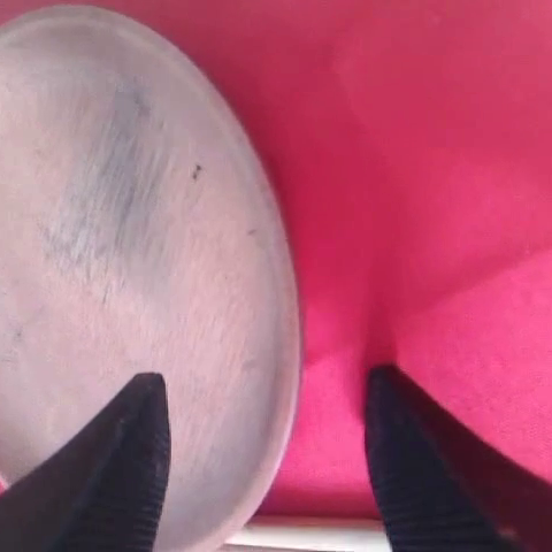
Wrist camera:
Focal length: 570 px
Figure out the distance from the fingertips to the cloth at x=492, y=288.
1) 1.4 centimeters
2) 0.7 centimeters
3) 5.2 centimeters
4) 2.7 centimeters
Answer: 3
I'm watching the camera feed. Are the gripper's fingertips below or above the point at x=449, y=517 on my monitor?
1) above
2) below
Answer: 1
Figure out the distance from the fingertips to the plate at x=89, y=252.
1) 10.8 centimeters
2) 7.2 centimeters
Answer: 2
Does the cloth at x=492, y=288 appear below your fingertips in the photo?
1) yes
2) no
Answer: 2
